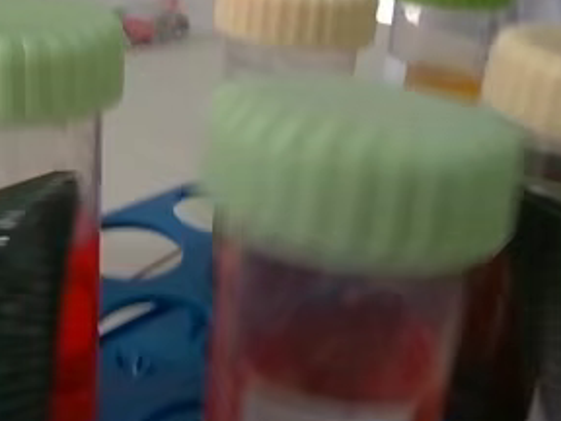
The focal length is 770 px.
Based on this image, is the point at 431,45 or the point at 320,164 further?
the point at 431,45

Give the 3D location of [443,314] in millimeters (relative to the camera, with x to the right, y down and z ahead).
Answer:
(17, 11, 85)

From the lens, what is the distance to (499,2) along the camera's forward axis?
204 millimetres

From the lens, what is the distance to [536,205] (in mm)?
92

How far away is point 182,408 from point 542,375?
0.074m

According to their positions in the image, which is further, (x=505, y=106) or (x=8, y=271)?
(x=505, y=106)

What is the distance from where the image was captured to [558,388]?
85 mm

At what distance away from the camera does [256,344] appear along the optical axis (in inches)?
3.42

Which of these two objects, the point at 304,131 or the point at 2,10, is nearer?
the point at 304,131

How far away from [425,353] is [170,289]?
9.5 centimetres

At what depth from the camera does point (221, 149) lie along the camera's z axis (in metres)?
0.084

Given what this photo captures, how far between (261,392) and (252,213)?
0.071 feet

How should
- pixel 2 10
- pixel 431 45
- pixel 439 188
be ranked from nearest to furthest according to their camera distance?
1. pixel 439 188
2. pixel 2 10
3. pixel 431 45

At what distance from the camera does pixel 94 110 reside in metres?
0.108

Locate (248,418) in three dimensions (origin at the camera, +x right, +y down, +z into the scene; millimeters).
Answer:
(-4, 23, 90)

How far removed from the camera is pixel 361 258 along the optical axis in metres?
0.076

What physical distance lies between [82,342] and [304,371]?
58 millimetres

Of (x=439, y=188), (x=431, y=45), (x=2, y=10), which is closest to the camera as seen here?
(x=439, y=188)

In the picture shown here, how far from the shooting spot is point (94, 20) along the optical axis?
0.111 m

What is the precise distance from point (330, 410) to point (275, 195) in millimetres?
26

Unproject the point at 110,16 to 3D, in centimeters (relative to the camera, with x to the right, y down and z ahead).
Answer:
(-2.6, -2.9, 11.4)

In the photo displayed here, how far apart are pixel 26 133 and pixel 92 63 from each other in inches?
0.52

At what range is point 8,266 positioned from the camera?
8.0 cm
